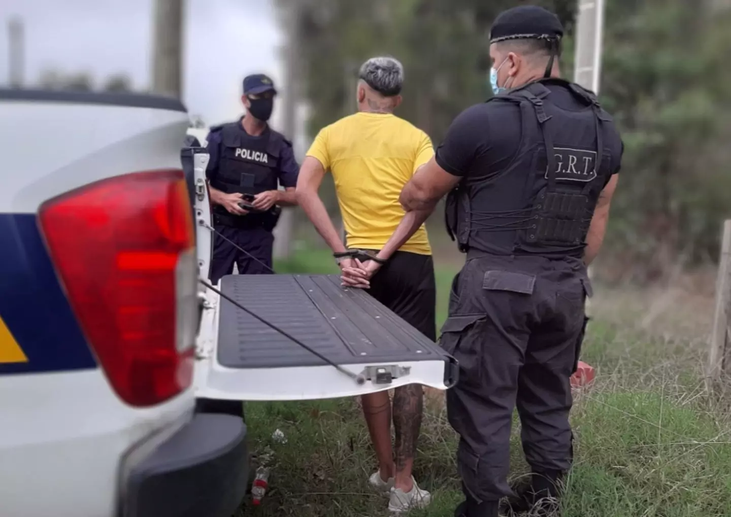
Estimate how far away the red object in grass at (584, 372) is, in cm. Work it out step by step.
Edge pixels: (580, 360), (580, 387)
True span ≈ 15.0 cm
Span in pixels = 387 - 360 = 27 px
Focal length ≈ 690 px
Depth = focal length * true span / span in pixels = 690 * 15.0 / 27 = 383.3 cm
